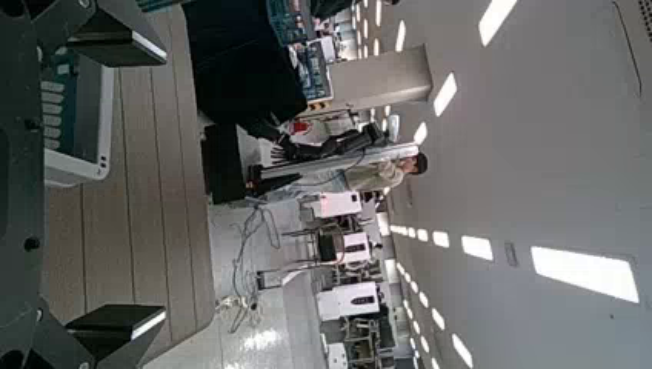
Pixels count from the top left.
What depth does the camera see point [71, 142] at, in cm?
Roughly 36.9 centimeters
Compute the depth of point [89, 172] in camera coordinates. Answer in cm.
Roughly 34.1 centimeters
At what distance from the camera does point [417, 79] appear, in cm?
Roughly 488.8 centimeters
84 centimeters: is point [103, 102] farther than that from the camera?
No
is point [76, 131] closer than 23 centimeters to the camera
No
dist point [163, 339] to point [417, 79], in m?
Roughly 4.981 meters
